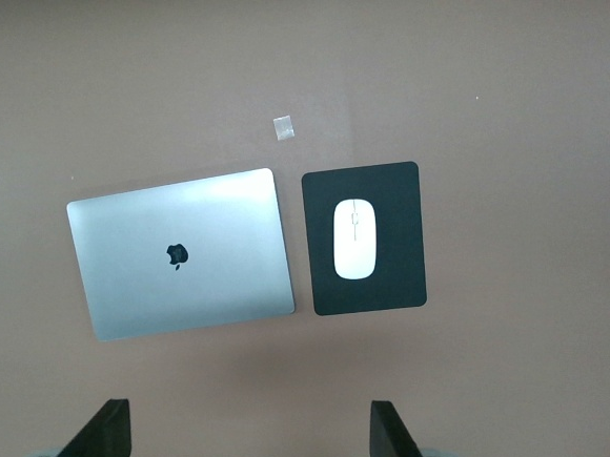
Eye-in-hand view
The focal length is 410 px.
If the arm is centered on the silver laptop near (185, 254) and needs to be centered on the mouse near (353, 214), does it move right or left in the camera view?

Right

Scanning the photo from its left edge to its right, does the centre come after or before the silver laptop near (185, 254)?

After

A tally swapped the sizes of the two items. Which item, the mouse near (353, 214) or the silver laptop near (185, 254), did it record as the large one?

The mouse

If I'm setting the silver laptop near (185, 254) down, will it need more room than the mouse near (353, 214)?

Yes

